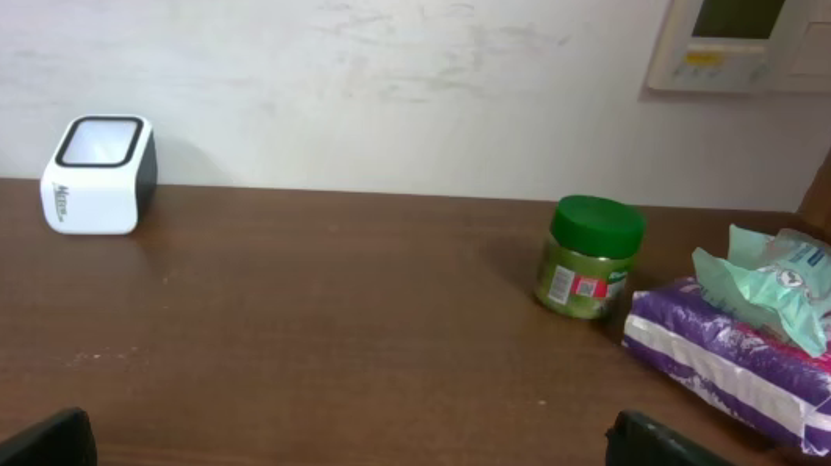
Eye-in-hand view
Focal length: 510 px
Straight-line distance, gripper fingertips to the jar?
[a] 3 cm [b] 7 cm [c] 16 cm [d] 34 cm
d
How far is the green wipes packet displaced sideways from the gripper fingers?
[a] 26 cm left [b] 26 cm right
b
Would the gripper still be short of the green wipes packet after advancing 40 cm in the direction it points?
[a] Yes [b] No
b
